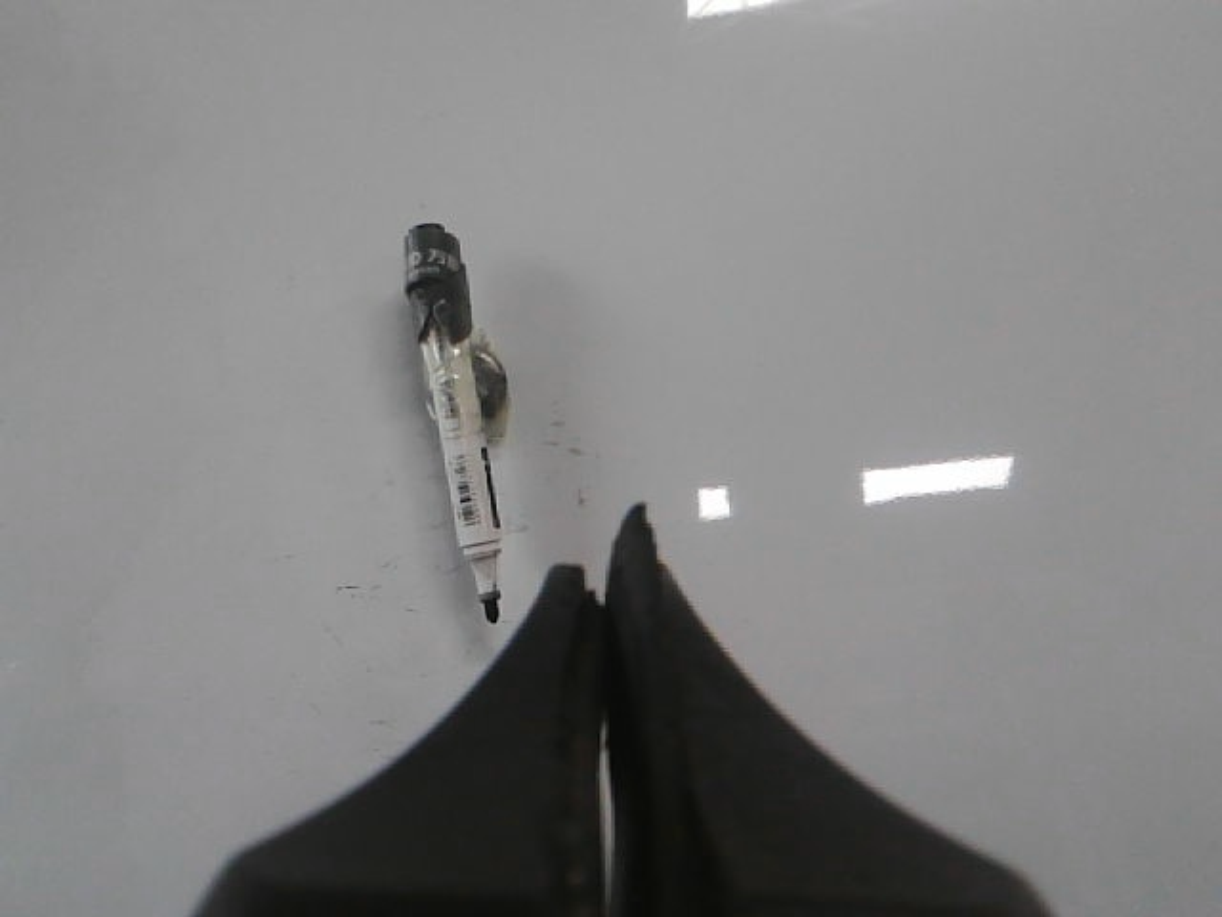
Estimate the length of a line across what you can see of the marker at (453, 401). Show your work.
Actual size ≈ 13.7 cm
Opposite edges: (426, 223), (487, 618)
Size in pixels = √((487 - 426)² + (618 - 223)²) = 400 px
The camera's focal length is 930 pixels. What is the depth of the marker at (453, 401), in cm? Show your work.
Depth = focal length × actual size / size in pixels = 930 × 13.7 / 400 = 31.9 cm
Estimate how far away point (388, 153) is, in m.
0.358
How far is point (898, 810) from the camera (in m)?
0.065
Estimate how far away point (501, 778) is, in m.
0.067
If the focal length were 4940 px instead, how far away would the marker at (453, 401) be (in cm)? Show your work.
Depth = focal length × actual size / size in pixels = 4940 × 13.7 / 400 = 169.2 cm
